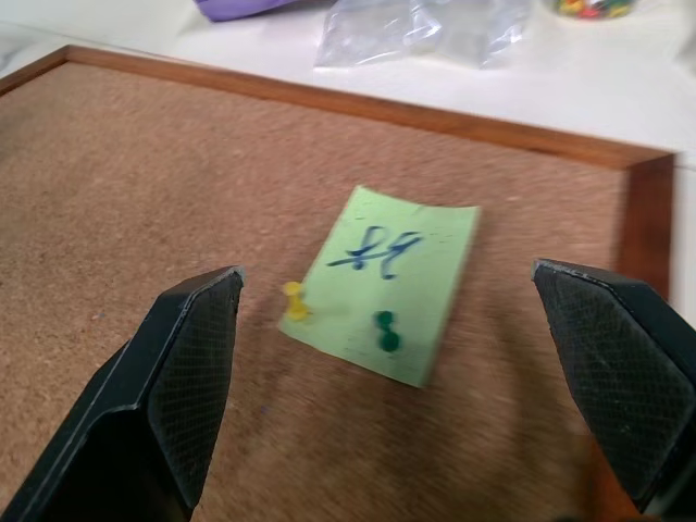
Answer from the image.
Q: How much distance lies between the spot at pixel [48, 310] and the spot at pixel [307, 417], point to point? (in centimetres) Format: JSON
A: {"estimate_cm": 10.6}
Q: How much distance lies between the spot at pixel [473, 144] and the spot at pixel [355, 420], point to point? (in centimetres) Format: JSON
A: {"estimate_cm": 14.2}
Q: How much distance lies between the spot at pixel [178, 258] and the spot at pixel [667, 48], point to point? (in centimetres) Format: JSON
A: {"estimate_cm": 30.1}
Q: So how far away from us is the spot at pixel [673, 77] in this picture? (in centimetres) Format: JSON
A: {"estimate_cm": 23.2}
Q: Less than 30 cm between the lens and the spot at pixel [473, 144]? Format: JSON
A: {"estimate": true}
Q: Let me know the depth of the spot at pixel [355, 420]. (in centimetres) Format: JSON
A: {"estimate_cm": 12.0}
